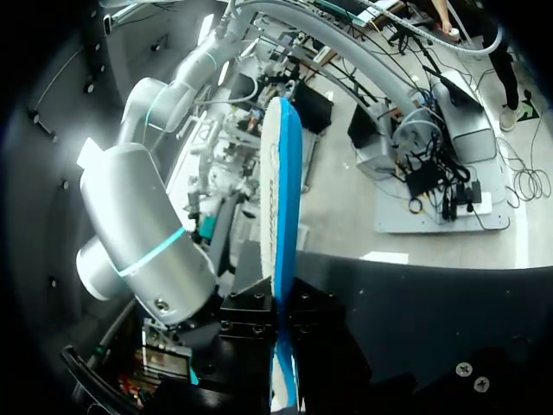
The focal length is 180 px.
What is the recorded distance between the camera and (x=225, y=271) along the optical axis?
1.36 meters

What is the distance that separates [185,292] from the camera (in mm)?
146

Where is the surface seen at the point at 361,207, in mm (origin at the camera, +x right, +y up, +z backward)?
(562, 42, -1212)

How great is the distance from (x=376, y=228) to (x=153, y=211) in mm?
1057

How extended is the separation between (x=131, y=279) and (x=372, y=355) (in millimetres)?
285

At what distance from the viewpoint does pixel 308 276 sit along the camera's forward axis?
33.9 cm

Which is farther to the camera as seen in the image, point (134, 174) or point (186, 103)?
point (186, 103)

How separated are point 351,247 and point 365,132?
752mm

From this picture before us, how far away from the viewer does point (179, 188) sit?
4.36 m

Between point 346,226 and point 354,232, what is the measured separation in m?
0.11

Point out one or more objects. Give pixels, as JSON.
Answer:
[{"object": "insole", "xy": [281, 191]}]

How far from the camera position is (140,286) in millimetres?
124

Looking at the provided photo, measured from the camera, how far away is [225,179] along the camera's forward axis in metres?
4.36

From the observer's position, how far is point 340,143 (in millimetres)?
1681

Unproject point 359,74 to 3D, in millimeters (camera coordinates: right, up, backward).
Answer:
(958, 1724, -1647)

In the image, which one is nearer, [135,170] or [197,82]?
[135,170]

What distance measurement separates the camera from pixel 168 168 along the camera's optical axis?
172.78 inches

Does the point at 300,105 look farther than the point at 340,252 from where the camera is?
Yes
